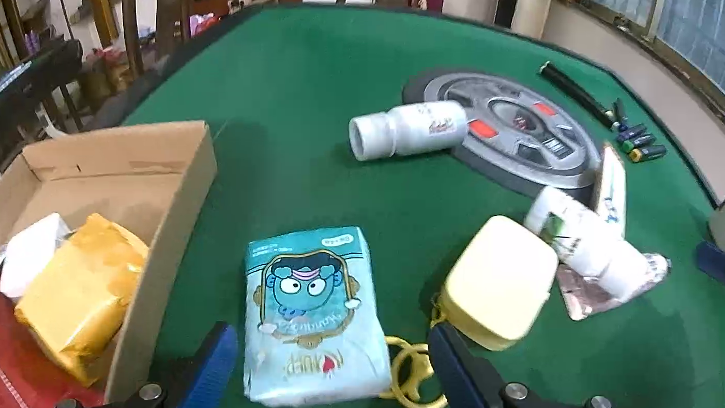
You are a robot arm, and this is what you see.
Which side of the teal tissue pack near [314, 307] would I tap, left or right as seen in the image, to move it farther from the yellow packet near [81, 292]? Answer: Left
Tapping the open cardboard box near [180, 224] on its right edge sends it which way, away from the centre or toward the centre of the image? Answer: Away from the centre
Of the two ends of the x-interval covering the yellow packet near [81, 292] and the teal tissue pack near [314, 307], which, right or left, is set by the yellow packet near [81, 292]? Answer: Left
